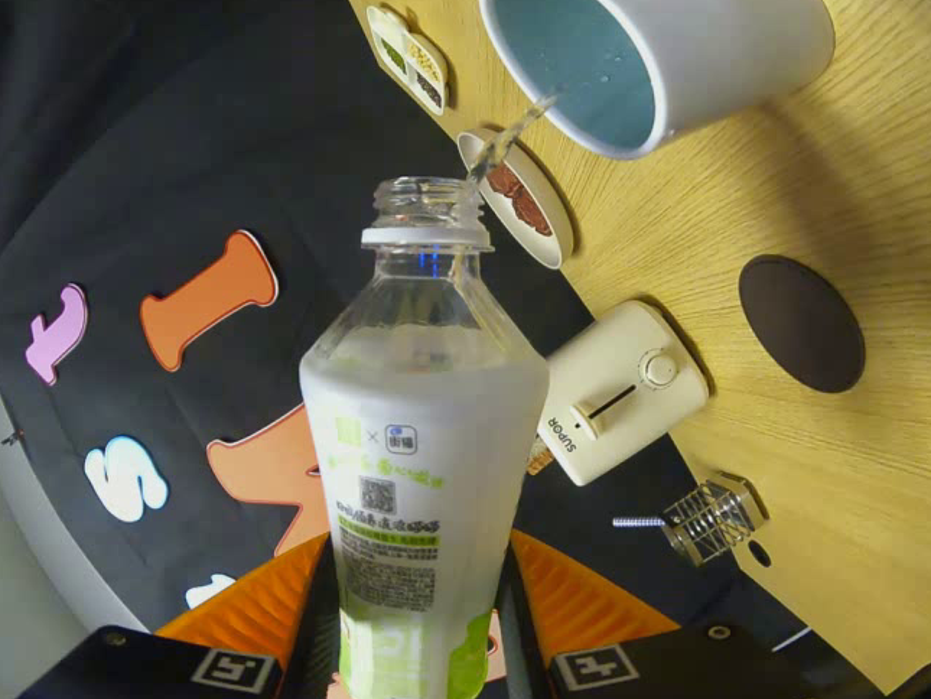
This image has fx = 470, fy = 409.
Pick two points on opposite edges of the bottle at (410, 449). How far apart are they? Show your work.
Physical size ≈ 5.0 cm
Edge pixels: (319, 463), (535, 432)
Size in the image = √((535 − 319)² + (463 − 432)²) = 218 px
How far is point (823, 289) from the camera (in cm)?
17.1
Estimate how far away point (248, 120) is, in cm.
78.9
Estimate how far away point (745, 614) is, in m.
0.57
